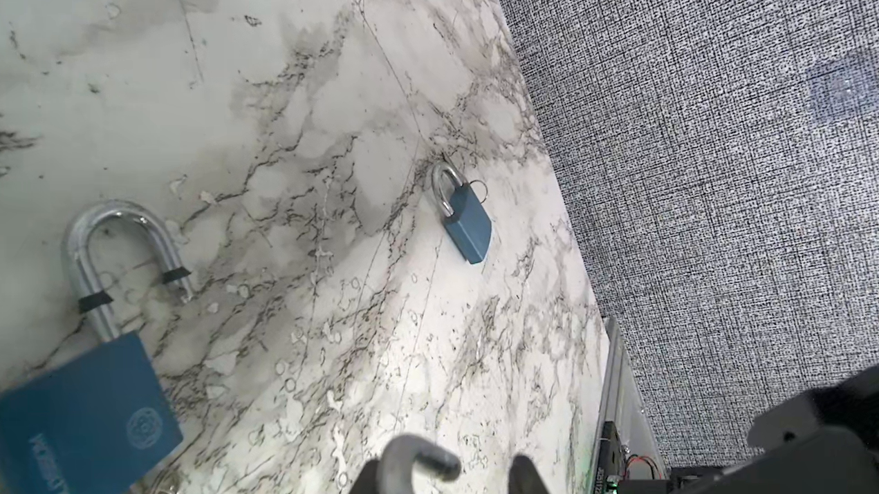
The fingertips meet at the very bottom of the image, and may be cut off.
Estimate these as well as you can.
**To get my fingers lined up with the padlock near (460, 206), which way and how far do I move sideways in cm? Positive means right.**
+1.4

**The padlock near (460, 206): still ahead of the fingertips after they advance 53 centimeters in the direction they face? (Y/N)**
N

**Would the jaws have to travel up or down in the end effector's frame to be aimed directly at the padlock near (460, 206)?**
down

